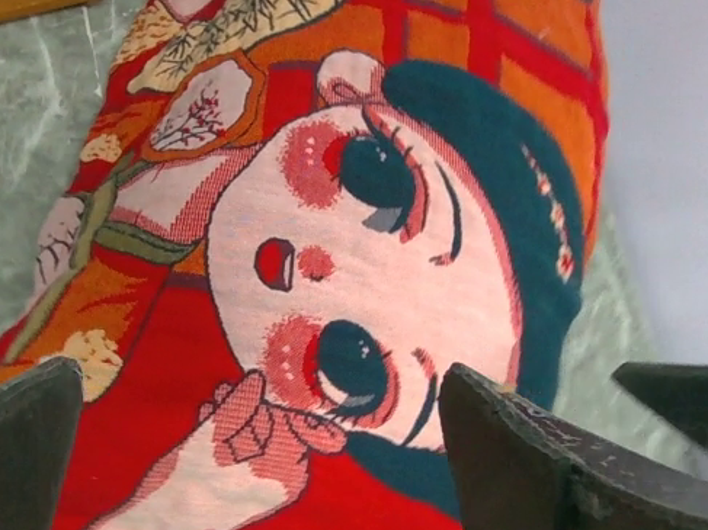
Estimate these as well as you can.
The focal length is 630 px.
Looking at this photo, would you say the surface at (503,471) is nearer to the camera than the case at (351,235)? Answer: yep
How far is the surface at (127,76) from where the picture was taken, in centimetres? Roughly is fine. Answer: Somewhere near 43 centimetres.
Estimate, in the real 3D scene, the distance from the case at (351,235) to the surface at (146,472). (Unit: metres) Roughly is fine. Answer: Straight line: 0.15 metres.
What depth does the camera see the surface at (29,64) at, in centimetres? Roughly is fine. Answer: I'd say 42 centimetres.
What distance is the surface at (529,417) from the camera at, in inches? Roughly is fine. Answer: 4 inches.
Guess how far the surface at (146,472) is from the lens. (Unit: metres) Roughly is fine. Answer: I'd estimate 0.28 metres.
